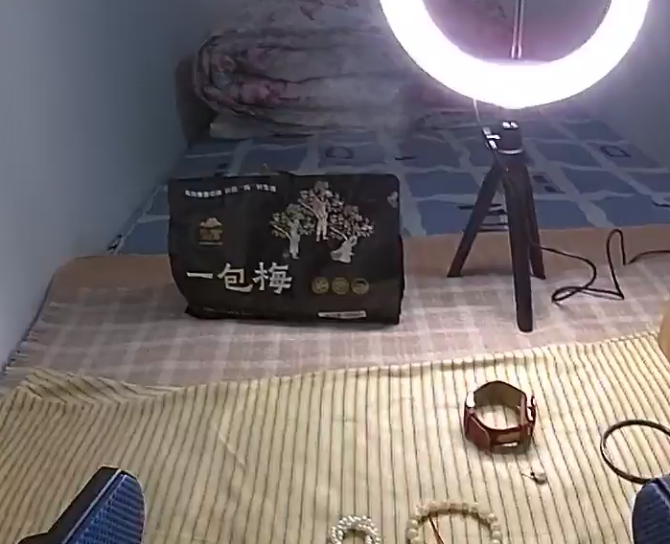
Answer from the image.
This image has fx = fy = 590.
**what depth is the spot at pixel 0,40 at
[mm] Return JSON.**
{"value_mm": 556}

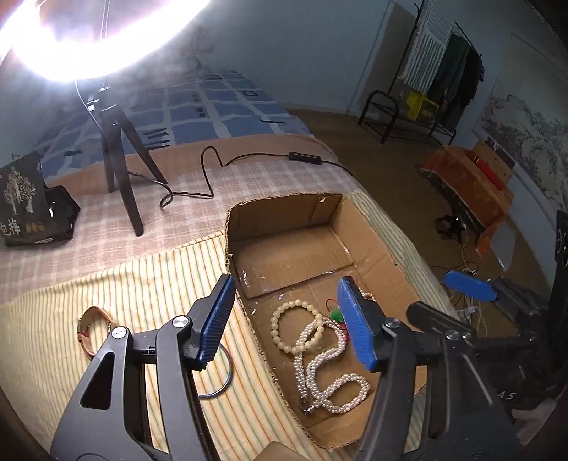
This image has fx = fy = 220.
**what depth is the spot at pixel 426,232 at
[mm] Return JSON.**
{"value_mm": 957}

